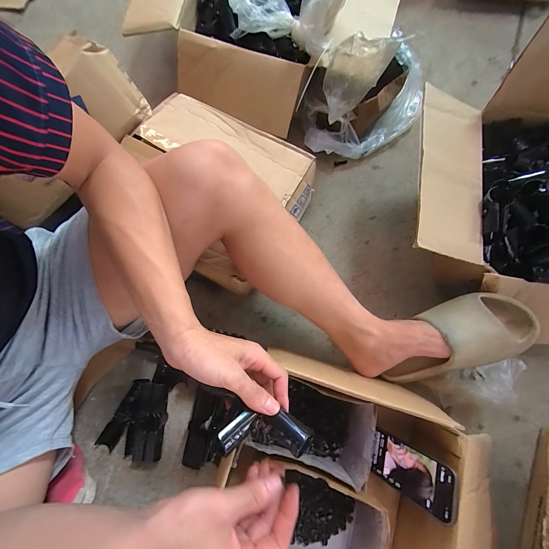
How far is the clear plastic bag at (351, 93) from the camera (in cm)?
51.4
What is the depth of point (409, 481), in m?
0.400
